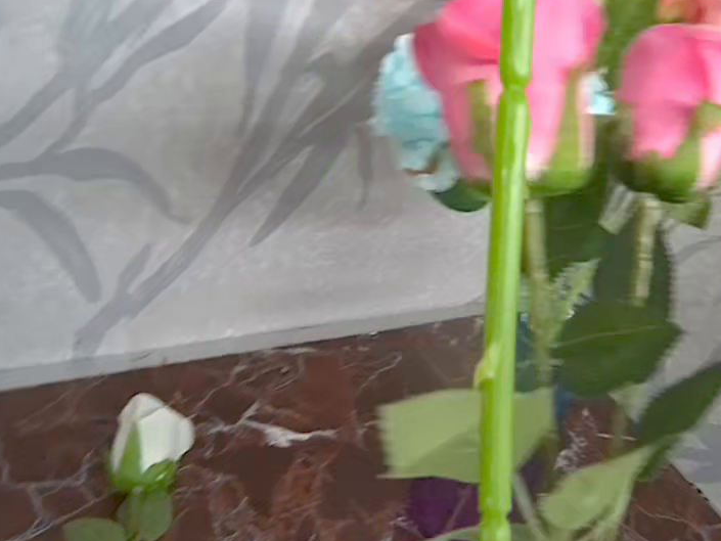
Along the viewing direction, how far away is the spot at (550, 91) in cm? The camera is 17.8 cm from the spot at (550, 91).
Looking at this photo, what's the depth of the spot at (410, 259) in cm? 82.0 cm from the camera.
What's the camera depth reading for the spot at (298, 396) in cm? 68.5 cm or so.
Which of these is closer to the viewer: the spot at (241, 278) or the spot at (399, 104)? Should be the spot at (399, 104).
What depth does the camera see the spot at (506, 449) at in cm? 9.4 cm or so.
Less than 97 cm from the camera: is that where the spot at (319, 223) is? Write 1 for yes and 0 for no. 1
